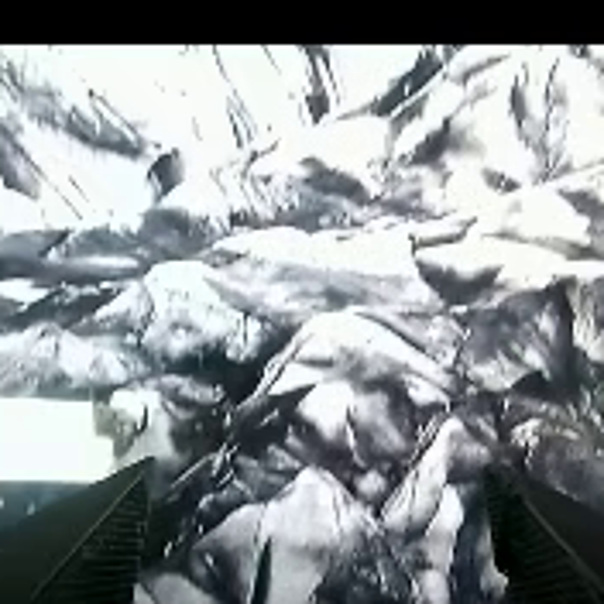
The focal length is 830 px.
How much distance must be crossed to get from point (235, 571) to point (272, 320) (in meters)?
0.10

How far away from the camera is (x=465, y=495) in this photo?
34.8cm

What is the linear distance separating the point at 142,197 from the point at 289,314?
0.243 ft

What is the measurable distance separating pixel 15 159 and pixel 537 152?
0.21 meters

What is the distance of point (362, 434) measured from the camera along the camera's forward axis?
0.34m

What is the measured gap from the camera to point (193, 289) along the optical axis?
0.33m

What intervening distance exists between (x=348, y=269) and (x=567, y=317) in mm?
99

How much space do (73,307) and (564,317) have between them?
20.4 cm

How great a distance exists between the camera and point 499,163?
347mm

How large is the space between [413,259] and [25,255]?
154 millimetres

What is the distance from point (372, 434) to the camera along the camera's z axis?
1.120ft

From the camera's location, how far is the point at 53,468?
32.2 centimetres

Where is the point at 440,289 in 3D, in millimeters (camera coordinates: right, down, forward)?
(58, -5, 345)

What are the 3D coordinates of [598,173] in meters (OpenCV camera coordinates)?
(0.127, -0.055, 0.354)

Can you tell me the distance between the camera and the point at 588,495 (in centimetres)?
35.6

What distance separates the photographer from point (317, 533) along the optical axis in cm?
33.9

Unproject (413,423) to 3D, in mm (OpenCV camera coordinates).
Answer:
(47, 51, 344)

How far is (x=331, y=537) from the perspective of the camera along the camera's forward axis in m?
0.34
